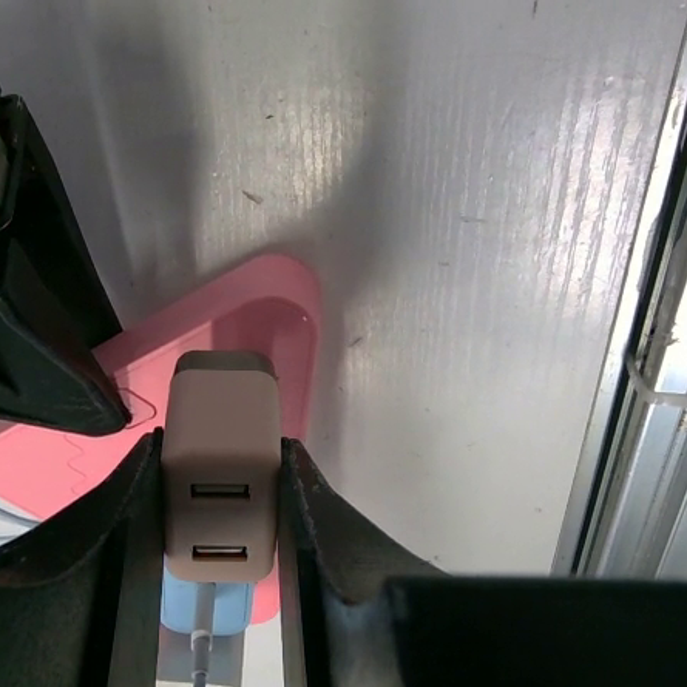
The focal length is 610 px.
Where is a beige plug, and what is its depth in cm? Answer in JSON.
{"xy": [221, 443], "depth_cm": 13.4}
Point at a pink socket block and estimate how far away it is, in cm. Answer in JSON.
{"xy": [260, 307], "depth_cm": 17.3}
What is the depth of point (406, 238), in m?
0.183
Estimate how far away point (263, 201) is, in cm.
19.0
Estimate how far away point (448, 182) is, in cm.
17.2
